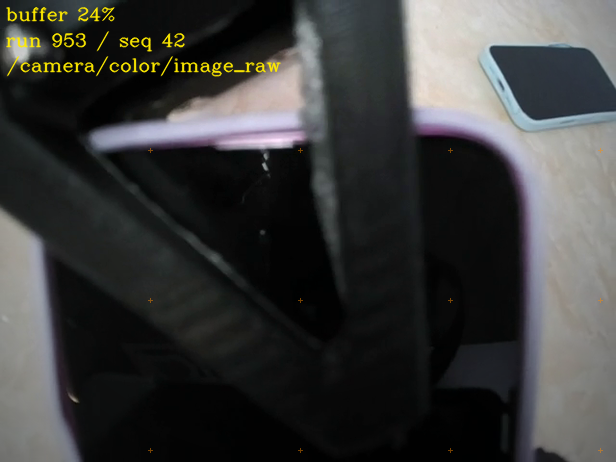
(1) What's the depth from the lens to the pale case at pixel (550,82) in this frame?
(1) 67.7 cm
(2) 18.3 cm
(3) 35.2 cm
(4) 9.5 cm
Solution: 3
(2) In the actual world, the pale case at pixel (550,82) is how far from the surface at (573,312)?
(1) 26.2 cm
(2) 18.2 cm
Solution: 2
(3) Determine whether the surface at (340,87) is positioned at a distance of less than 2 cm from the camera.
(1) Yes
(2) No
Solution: 2
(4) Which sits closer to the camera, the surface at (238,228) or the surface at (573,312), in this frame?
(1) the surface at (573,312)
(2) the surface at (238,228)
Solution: 2
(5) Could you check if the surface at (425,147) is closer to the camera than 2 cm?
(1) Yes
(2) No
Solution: 2
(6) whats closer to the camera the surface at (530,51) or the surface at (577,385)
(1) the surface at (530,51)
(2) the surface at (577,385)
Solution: 2
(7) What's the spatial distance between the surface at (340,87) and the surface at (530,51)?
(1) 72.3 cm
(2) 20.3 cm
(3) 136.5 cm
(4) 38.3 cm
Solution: 4
